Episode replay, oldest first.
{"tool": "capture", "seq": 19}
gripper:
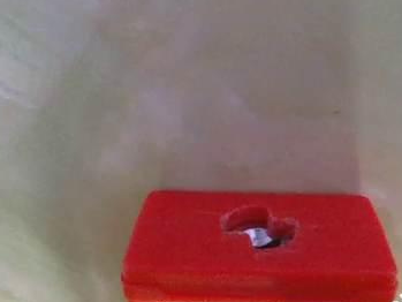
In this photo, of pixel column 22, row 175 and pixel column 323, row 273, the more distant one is pixel column 22, row 175.
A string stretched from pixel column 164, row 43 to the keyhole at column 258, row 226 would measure 3.2 cm.
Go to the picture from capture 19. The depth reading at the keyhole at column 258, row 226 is 7.4 cm.
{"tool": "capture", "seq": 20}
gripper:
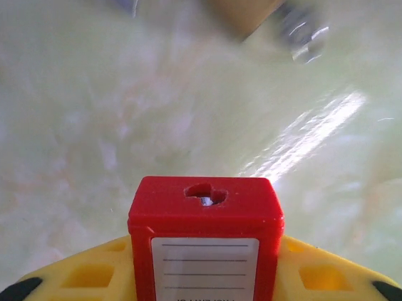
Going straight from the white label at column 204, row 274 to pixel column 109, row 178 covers 8.5 cm.
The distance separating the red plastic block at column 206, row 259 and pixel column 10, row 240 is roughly 12.4 cm.
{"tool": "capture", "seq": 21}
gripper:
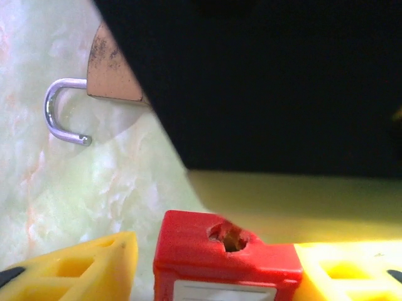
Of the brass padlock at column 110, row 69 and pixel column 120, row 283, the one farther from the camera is the brass padlock at column 110, row 69.
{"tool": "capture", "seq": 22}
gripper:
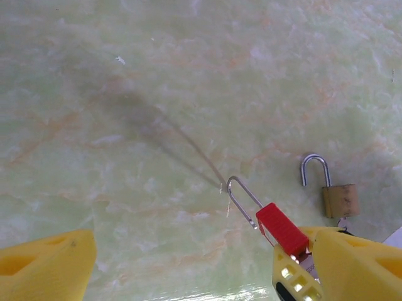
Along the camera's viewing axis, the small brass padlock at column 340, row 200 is 30.6 cm out.
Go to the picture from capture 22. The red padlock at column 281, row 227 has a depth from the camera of 20.7 cm.
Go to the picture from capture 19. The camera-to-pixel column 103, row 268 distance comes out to 8.8 cm.
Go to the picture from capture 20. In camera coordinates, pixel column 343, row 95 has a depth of 14.0 cm.
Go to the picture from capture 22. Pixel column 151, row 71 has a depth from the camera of 27.3 cm.
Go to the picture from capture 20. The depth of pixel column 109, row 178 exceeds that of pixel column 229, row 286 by 6.7 cm.
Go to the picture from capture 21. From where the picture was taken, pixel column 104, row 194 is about 14.0 cm away.
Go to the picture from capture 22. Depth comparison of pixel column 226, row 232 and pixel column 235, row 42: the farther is pixel column 235, row 42.
